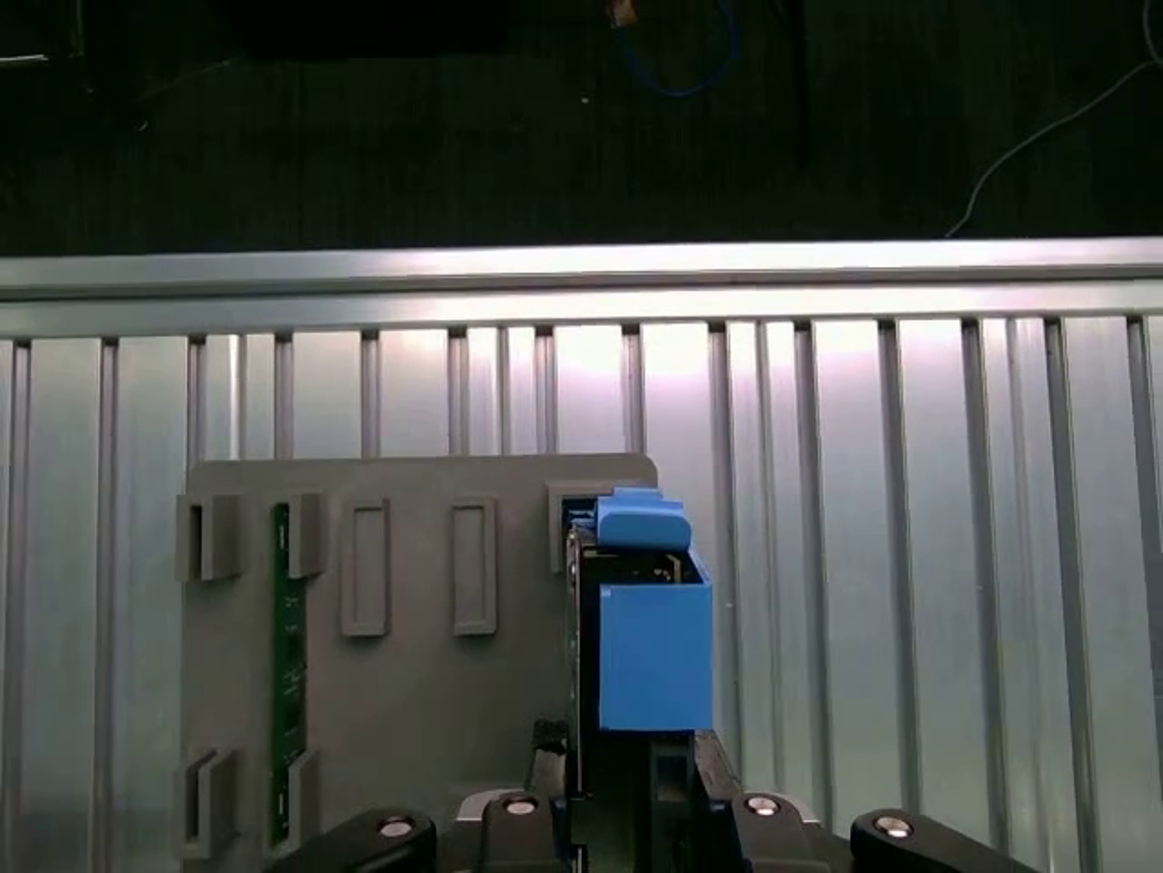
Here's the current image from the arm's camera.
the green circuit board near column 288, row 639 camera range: 11.5 in
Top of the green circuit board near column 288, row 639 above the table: 1.1 in
